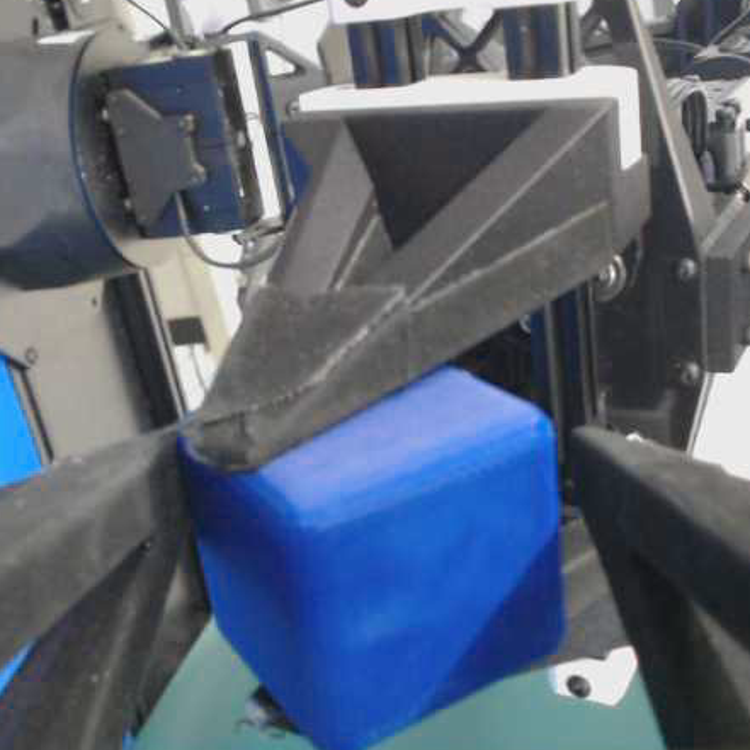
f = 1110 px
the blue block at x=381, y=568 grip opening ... 0.048 m
